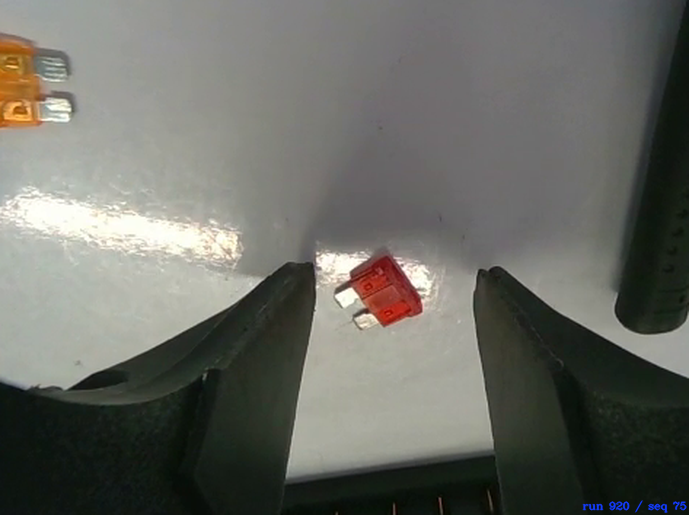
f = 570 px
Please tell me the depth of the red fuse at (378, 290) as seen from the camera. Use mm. around 154mm
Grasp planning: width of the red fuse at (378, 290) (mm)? around 20mm
